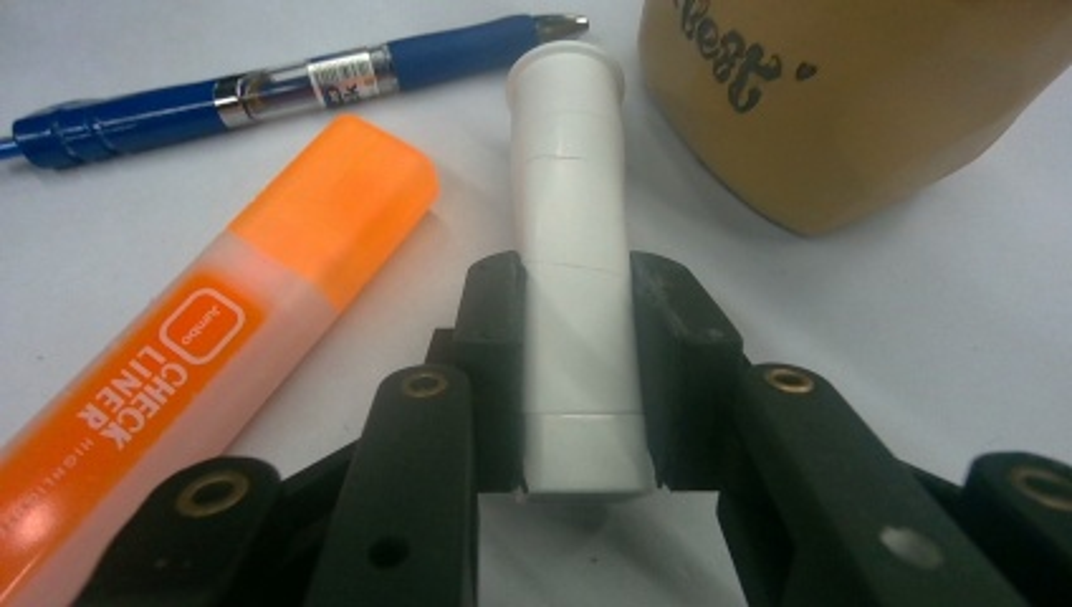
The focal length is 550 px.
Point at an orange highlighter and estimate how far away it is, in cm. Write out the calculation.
Position in the image: (158, 405)
Opposite edges: (145, 311), (248, 416)
Apparent span = √((248 - 145)² + (416 - 311)²) = 147 px
True span ≈ 2.5 cm
Distance from the camera = focal length · true span / apparent span = 550 · 2.5 / 147 = 9.4 cm
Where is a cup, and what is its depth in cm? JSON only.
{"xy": [833, 99], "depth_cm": 9.3}
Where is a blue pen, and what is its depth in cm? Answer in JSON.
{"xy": [84, 132], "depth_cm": 12.5}
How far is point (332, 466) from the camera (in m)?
0.067
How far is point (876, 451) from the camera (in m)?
0.058
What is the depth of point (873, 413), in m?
0.106
